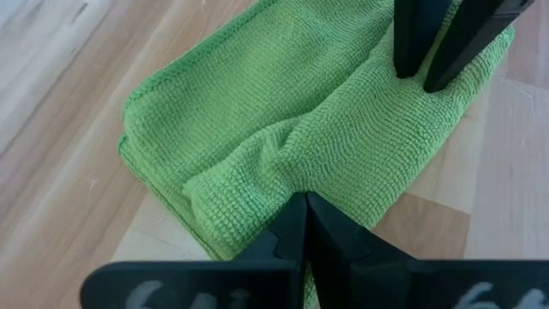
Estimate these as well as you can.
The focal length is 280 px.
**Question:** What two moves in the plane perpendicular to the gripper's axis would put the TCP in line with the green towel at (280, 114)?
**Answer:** left: 0.8cm, then up: 3.0cm

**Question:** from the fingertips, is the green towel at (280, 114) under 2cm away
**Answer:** no

